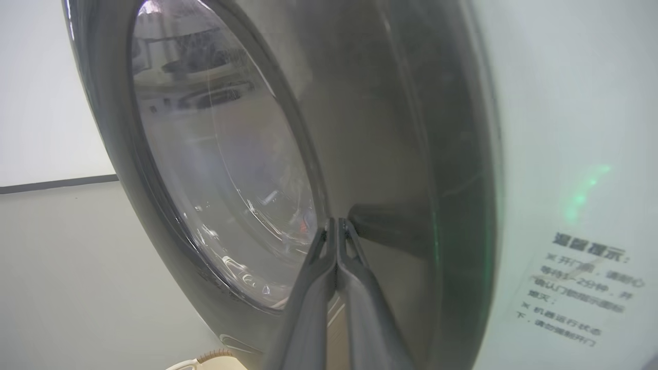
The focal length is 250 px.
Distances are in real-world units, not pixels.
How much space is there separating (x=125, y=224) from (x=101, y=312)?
19.11 inches

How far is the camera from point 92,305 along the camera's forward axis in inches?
25.74

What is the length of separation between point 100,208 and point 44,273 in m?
0.424

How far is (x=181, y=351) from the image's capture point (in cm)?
54.0

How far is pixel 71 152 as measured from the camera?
3.932 feet

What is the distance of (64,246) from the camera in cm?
89.5

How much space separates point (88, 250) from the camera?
0.877 metres

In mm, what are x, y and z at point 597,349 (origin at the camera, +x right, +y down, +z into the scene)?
(89, 54, 75)

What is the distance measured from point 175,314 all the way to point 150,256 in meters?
0.302

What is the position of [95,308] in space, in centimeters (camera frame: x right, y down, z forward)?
(-61.5, 33.0, 64.4)

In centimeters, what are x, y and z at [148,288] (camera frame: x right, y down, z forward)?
(-51.0, 29.7, 70.7)

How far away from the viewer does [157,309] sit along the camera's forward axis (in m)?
0.642

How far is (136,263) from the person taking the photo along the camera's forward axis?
80.5 centimetres

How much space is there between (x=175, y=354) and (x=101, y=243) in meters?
0.649

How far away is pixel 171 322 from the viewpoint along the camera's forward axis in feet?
1.991

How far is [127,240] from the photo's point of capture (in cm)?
92.1
